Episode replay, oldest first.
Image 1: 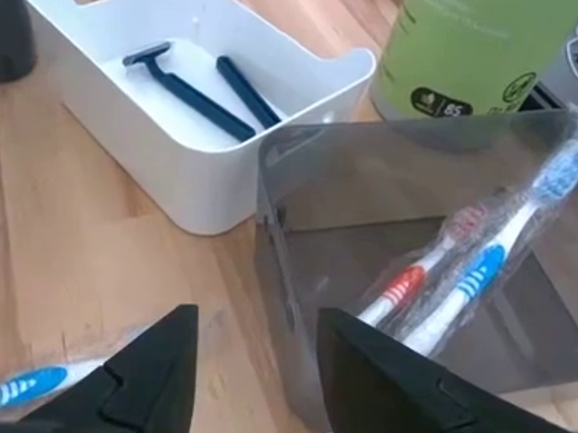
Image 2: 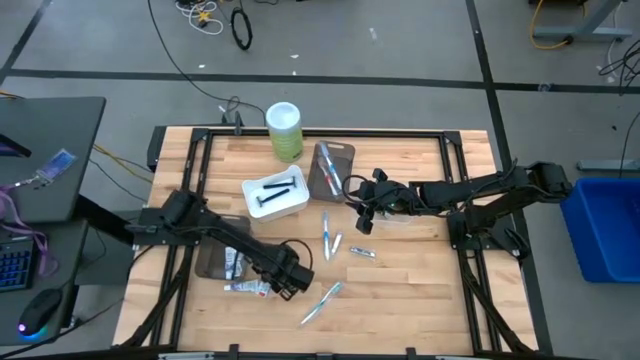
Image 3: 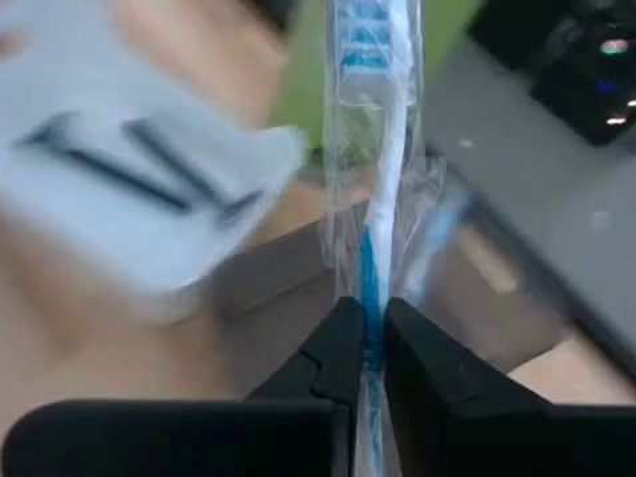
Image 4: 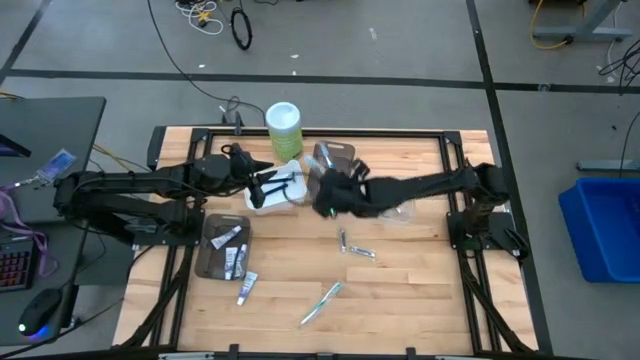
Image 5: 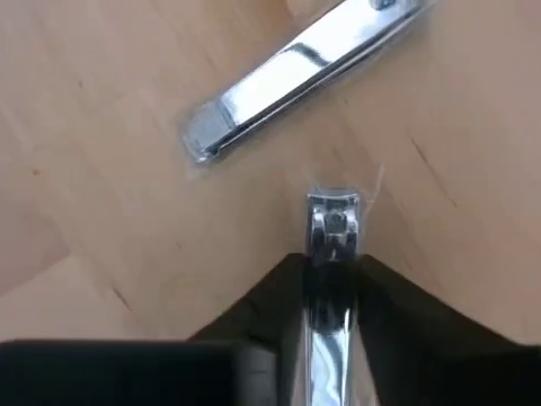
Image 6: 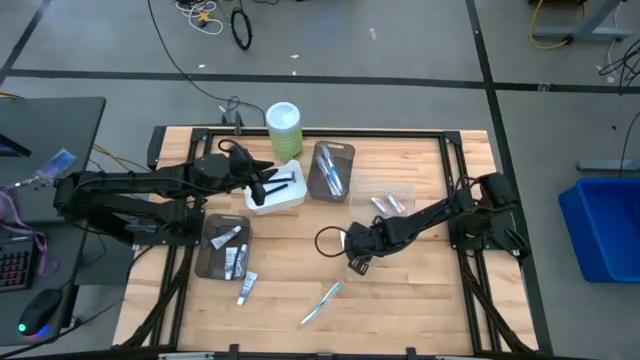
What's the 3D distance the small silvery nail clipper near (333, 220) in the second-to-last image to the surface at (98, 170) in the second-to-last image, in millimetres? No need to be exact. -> The surface at (98, 170) in the second-to-last image lies at a distance from the small silvery nail clipper near (333, 220) in the second-to-last image of about 69 millimeters.
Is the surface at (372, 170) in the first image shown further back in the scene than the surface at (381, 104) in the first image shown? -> no
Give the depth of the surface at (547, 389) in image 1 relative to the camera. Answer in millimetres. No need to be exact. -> The camera sees the surface at (547, 389) in image 1 at a depth of 234 millimeters.
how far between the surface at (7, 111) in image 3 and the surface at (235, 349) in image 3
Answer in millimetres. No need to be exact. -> The surface at (7, 111) in image 3 and the surface at (235, 349) in image 3 are 215 millimeters apart.
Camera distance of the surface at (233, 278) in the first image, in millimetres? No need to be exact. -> The surface at (233, 278) in the first image is at a depth of 286 millimeters.
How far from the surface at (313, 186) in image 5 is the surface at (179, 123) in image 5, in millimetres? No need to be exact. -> Measured in 3D, the distance from the surface at (179, 123) in image 5 to the surface at (313, 186) in image 5 is 42 millimeters.
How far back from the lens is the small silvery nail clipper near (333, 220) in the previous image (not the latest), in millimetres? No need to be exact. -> The depth of the small silvery nail clipper near (333, 220) in the previous image (not the latest) is 96 millimeters.
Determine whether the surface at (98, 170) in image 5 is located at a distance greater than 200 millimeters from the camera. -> no
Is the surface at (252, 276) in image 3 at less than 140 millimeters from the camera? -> no
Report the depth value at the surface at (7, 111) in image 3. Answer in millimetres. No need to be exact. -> Looking through the camera, the surface at (7, 111) in image 3 is about 288 millimeters away.
